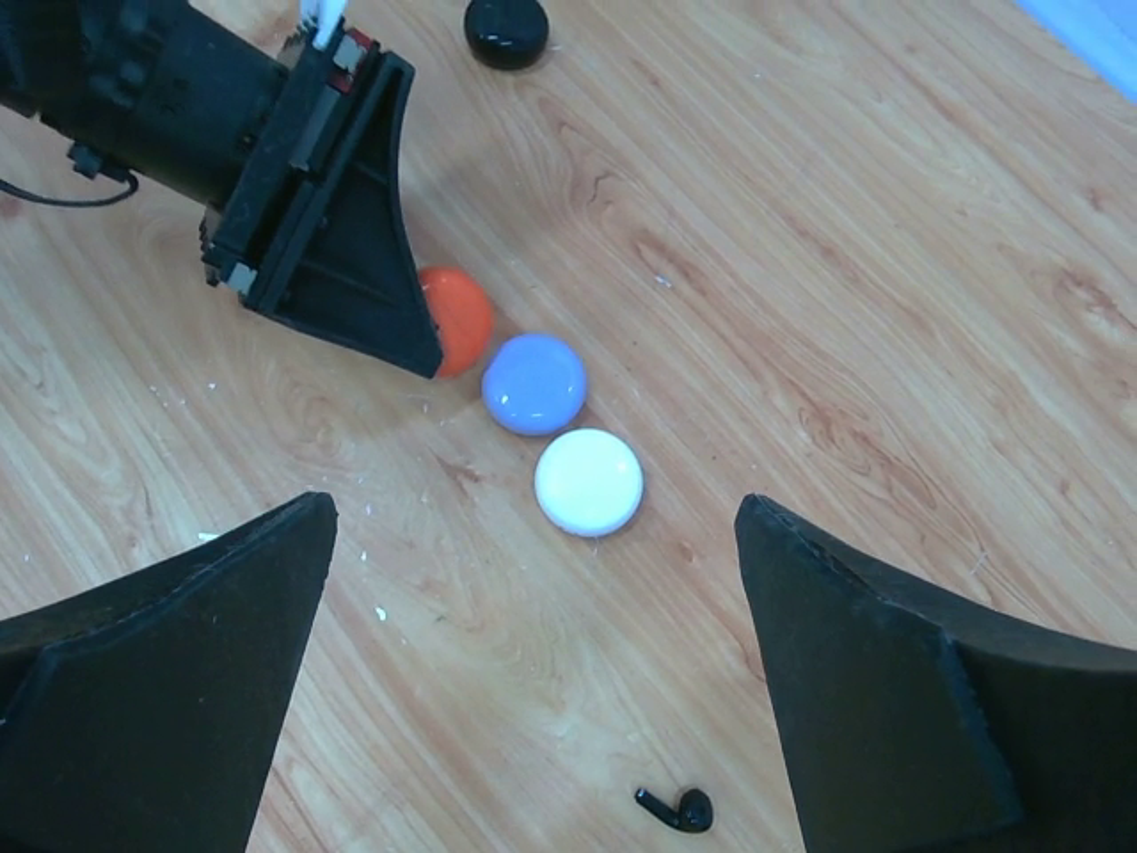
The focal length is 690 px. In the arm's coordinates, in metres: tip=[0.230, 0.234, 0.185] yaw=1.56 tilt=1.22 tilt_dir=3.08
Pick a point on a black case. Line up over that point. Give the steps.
Black case: at (507, 25)
Going straight down, the gripper lands at: (496, 597)
Offset right in the picture ≈ -0.006 m
Offset up in the picture ≈ 0.311 m
Picture right, in the arm's axes = (cos(yaw), sin(yaw)) = (cos(1.56), sin(1.56)) = (0.011, 1.000)
Picture up, in the arm's axes = (-sin(yaw), cos(yaw)) = (-1.000, 0.011)
Move = offset right × picture right + offset up × picture up = -0.006 × (0.011, 1.000) + 0.311 × (-1.000, 0.011) = (-0.311, -0.003) m
Target = tip + move = (0.230, 0.234) + (-0.311, -0.003) = (-0.081, 0.231) m
Length of the move = √((-0.311)² + (-0.003)²) = 0.311 m
Already lined up (within 0.02 m)? 0.311 ≥ 0.02, so no
